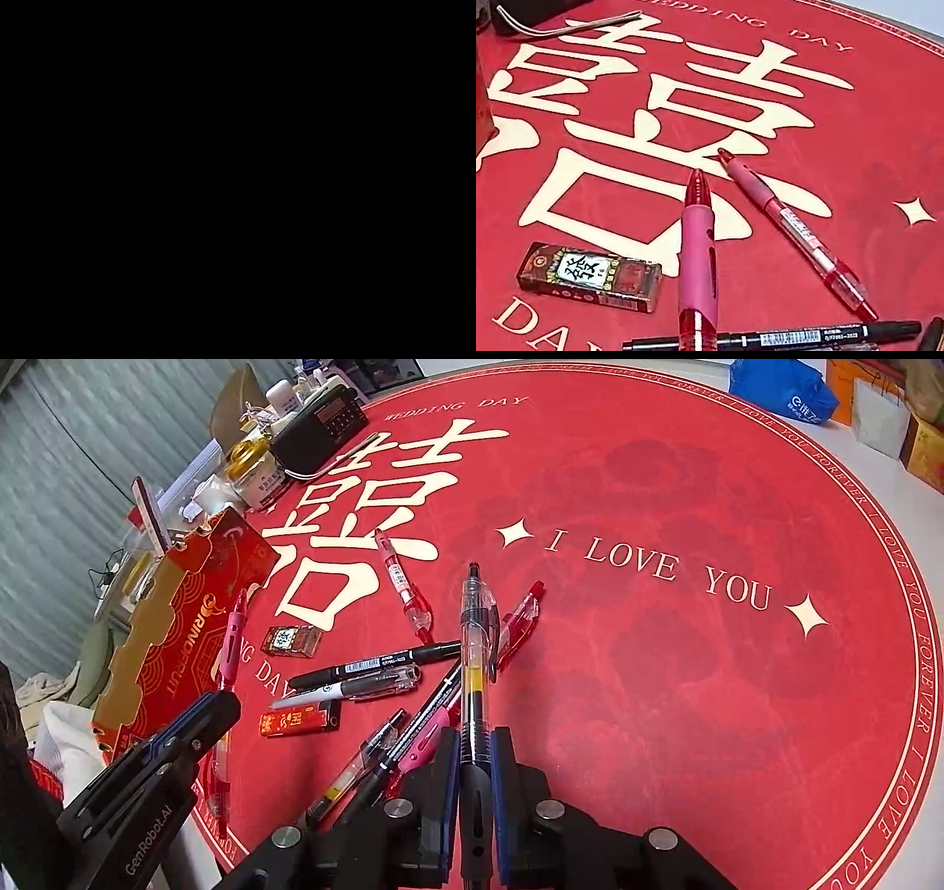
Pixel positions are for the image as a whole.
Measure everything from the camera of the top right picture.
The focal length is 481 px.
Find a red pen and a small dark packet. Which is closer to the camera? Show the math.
Red pen: at (789, 231), depth ~ 25.3 cm
Small dark packet: at (590, 274), depth ~ 22.2 cm
Compare the depths: 22.2 < 25.3
Closer to the camera: small dark packet
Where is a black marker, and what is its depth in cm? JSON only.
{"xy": [785, 338], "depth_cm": 20.3}
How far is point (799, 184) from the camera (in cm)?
28.7
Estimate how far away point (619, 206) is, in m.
0.27
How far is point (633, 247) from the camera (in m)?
0.25
